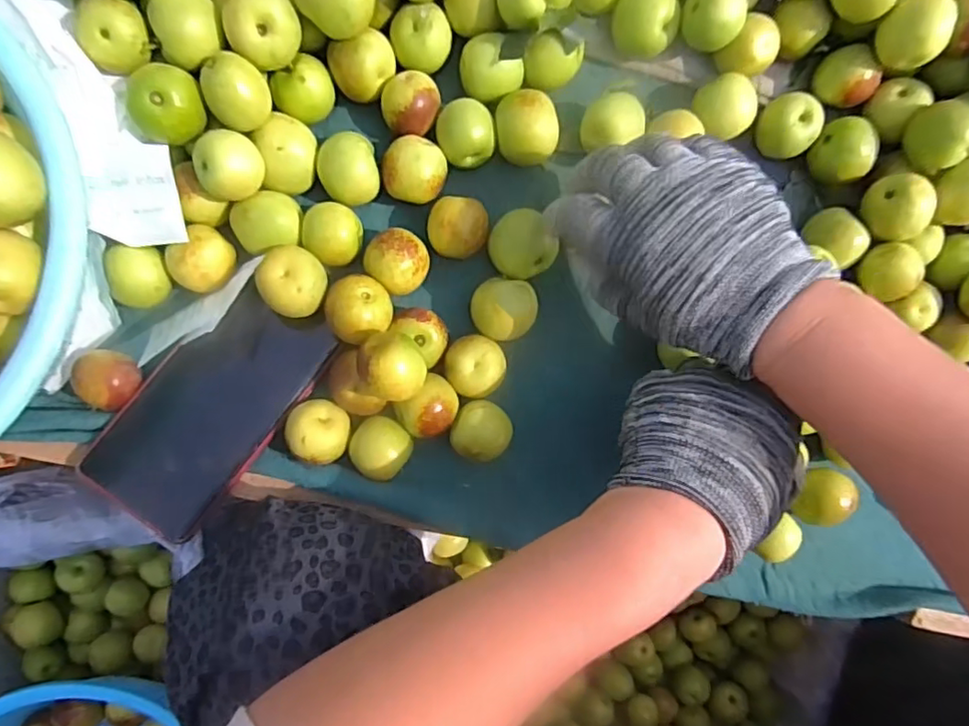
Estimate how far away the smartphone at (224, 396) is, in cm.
36.0
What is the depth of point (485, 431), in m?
0.348
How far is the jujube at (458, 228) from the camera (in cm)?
35.2
